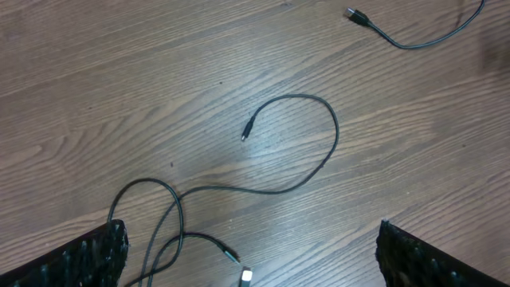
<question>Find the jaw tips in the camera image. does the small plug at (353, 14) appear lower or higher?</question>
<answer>higher</answer>
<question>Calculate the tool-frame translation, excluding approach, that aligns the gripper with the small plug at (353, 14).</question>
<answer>160 millimetres to the right / 77 millimetres up</answer>
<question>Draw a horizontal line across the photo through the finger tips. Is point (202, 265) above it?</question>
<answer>no</answer>
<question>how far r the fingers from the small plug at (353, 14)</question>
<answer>about 441 millimetres</answer>
